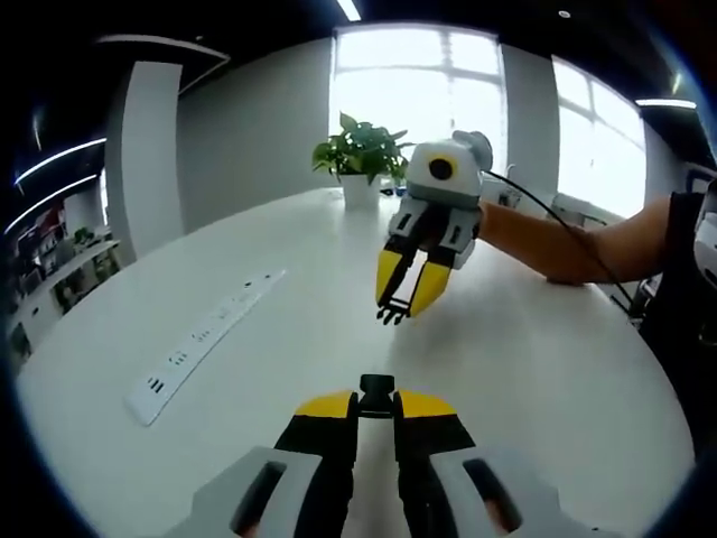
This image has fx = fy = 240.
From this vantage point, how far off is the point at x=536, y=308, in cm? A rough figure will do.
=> ~26cm
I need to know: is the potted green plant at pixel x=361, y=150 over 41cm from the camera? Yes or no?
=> yes
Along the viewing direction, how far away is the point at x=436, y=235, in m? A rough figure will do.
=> ~0.24m
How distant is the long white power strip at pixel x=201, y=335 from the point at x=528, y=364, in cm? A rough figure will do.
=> ~35cm
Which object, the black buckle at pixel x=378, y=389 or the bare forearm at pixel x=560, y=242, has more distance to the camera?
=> the bare forearm
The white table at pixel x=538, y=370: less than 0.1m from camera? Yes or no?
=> no
